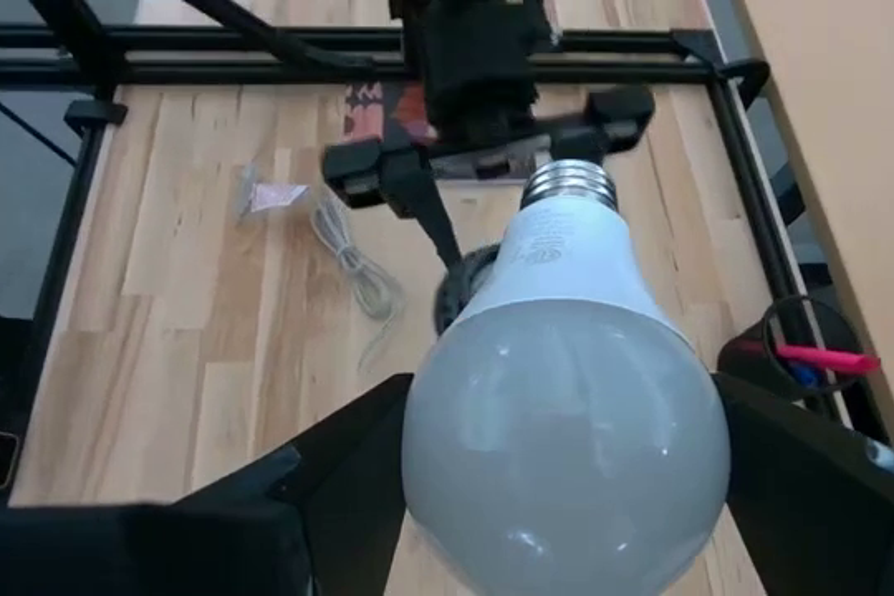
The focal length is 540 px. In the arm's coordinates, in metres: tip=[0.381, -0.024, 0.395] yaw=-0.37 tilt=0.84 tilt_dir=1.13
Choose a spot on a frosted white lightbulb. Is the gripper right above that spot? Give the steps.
Frosted white lightbulb: at (558, 413)
Spot straight below the gripper: (565, 391)
Error right in the image ≈ -0.006 m
Error up in the image ≈ -0.014 m
Image right, in the arm's axes = (cos(yaw), sin(yaw)) = (cos(-0.37), sin(-0.37)) = (0.932, -0.362)
Image up, in the arm's axes = (-sin(yaw), cos(yaw)) = (0.362, 0.932)
Move = error right * image right + error up * image up = -0.006 * (0.932, -0.362) + (-0.014) * (0.362, 0.932) = (-0.011, -0.011) m
Target = tip + move = (0.381, -0.024) + (-0.011, -0.011) = (0.370, -0.035) m
Distance to move = sqrt((-0.011)^2 + (-0.011)^2) = 0.016 m
Lined up (within 0.02 m)? 0.016 < 0.02, so yes
